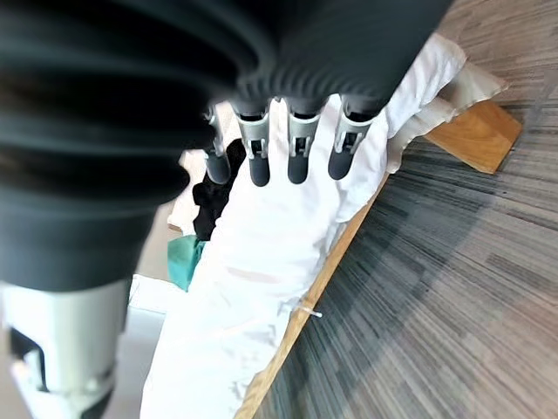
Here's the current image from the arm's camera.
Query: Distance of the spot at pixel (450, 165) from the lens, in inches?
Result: 32.2 in
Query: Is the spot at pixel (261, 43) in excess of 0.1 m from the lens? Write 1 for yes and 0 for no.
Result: 0
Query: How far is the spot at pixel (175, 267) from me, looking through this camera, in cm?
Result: 85.6 cm
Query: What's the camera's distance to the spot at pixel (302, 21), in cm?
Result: 6.3 cm
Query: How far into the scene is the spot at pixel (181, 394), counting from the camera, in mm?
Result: 749 mm
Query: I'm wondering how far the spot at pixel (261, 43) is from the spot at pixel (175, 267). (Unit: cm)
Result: 85.9 cm
